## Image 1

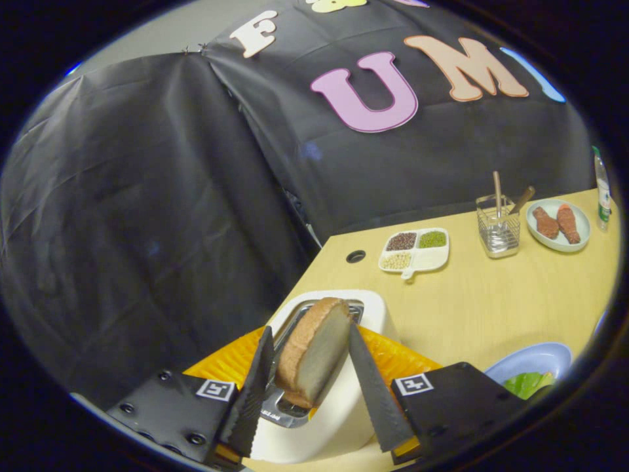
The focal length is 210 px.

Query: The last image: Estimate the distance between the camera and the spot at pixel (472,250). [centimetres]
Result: 38.1
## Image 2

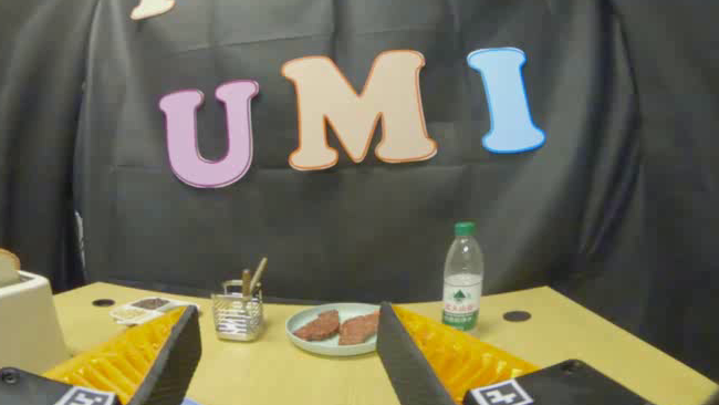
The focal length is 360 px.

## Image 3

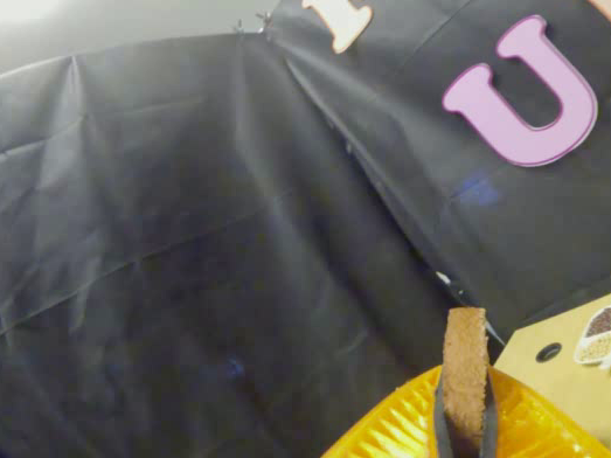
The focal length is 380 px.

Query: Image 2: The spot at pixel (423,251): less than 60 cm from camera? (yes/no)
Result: No
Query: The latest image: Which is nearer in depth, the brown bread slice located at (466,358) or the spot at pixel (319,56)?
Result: brown bread slice located at (466,358)
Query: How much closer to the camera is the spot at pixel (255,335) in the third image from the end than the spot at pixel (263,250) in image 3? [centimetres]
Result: 70.9
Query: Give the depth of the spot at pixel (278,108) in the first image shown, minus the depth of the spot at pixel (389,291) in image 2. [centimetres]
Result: -21.6
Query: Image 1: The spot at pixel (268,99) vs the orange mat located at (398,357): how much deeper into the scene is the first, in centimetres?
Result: 61.1
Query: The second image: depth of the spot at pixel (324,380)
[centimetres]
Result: 47.5
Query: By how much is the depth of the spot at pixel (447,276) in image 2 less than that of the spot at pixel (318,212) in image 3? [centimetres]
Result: 37.4
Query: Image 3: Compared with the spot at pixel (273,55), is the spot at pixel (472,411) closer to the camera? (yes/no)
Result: Yes
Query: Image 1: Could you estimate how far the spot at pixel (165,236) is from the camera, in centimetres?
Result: 46.1
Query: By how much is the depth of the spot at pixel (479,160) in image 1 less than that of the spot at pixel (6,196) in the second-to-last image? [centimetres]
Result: 12.2
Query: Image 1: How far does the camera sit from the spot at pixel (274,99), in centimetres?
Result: 69.0
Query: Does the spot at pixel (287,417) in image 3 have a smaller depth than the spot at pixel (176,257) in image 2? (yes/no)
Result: Yes
